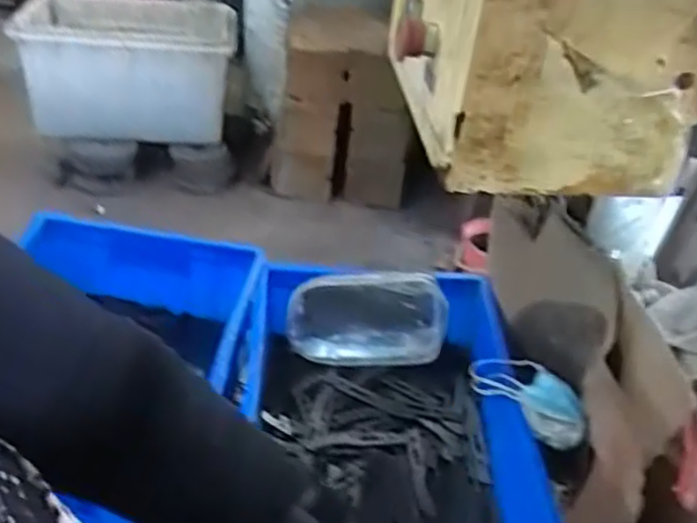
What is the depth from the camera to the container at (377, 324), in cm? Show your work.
Edges: (286, 318), (447, 318)
Actual size across the line of sight ≈ 20.7 cm
Apparent size = 447 - 286 = 161 px
Focal length ≈ 690 px
Distance = focal length · actual size / apparent size = 690 · 20.7 / 161 = 88.7 cm
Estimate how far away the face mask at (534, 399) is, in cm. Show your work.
Edges: (477, 360), (582, 441)
Actual size across the line of sight ≈ 14.0 cm
Apparent size = √((582 - 477)² + (441 - 360)²) = 133 px
Distance = focal length · actual size / apparent size = 690 · 14.0 / 133 = 72.6 cm
